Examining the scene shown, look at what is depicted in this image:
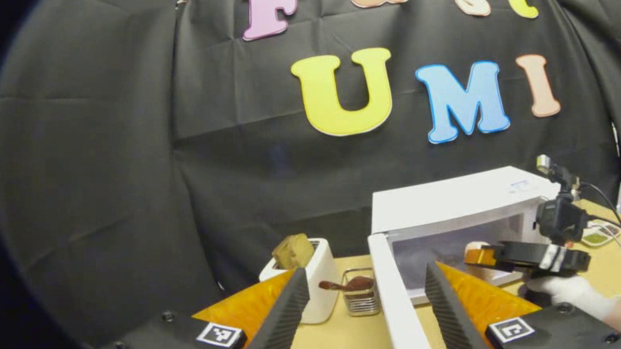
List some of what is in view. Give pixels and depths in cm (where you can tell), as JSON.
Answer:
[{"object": "wire basket", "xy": [362, 299]}, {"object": "toaster", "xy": [314, 271], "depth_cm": 51.9}]

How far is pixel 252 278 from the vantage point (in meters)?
0.931

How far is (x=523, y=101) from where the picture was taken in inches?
28.86

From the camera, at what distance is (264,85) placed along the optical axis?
33.81 inches

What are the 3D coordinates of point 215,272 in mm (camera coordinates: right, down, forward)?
(-410, 462, 934)

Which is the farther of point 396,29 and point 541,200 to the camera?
point 396,29

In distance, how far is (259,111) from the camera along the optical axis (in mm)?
861

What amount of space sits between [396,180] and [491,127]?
0.461 metres

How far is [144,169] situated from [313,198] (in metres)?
0.594

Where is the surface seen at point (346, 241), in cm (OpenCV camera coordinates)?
(12.2, 27.8, 88.1)

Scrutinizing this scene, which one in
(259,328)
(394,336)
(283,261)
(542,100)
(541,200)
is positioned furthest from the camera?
(542,100)

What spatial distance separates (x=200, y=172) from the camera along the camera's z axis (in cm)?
87.2

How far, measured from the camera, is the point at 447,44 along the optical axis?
2.505 feet

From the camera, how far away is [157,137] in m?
0.765

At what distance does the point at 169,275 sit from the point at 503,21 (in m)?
1.791

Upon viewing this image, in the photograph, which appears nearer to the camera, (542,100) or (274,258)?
(274,258)

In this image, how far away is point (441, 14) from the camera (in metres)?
0.744

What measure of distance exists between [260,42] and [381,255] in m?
0.933
